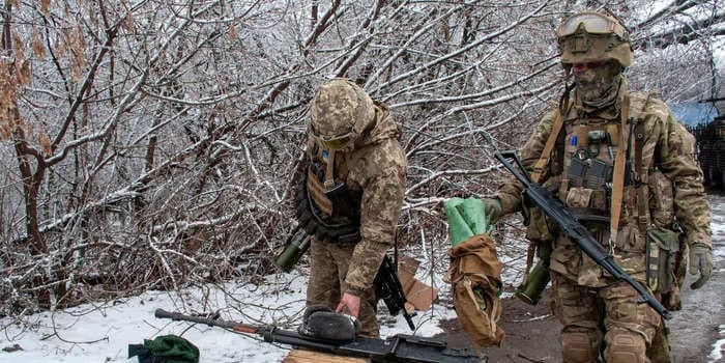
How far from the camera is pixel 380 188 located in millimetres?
2982

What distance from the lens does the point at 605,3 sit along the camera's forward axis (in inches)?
240

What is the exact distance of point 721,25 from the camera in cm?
723

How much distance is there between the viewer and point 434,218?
5586mm

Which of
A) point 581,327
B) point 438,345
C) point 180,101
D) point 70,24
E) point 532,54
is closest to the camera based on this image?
point 438,345

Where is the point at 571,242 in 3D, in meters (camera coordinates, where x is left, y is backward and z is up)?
(-1.07, -3.23, -0.31)

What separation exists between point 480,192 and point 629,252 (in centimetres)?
342

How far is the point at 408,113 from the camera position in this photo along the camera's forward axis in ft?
21.4

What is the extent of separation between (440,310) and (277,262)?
2.36m

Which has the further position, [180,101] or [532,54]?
[532,54]

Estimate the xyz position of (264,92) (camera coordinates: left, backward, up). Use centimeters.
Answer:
(88, -565, 79)

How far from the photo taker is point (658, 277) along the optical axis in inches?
119

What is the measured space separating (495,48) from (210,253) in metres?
3.30

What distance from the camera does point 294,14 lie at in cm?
564

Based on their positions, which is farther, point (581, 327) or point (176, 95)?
point (176, 95)

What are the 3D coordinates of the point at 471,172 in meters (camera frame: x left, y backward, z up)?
(-1.03, -5.91, 0.08)

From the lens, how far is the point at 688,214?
3094 mm

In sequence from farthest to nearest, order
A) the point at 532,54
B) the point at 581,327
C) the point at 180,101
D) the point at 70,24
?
the point at 532,54, the point at 180,101, the point at 70,24, the point at 581,327

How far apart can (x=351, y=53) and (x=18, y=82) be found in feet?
9.42

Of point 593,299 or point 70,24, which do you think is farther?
point 70,24

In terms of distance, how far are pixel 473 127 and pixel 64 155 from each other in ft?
12.5

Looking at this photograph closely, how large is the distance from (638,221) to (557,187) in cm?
43

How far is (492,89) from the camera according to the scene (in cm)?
573
